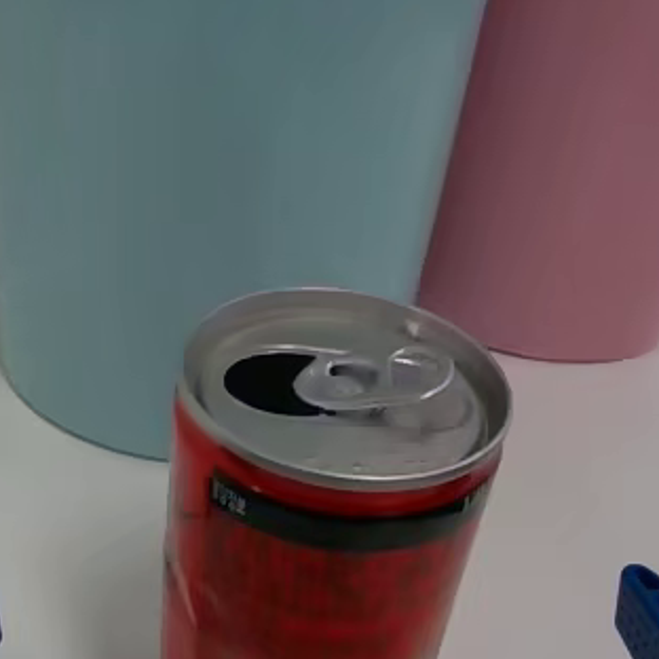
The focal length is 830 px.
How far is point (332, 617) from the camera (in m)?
0.122
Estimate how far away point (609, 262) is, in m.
0.324
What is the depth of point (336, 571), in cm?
11.7
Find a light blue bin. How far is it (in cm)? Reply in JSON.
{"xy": [237, 1], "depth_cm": 19.0}
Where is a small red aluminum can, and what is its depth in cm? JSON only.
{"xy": [332, 592], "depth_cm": 12.0}
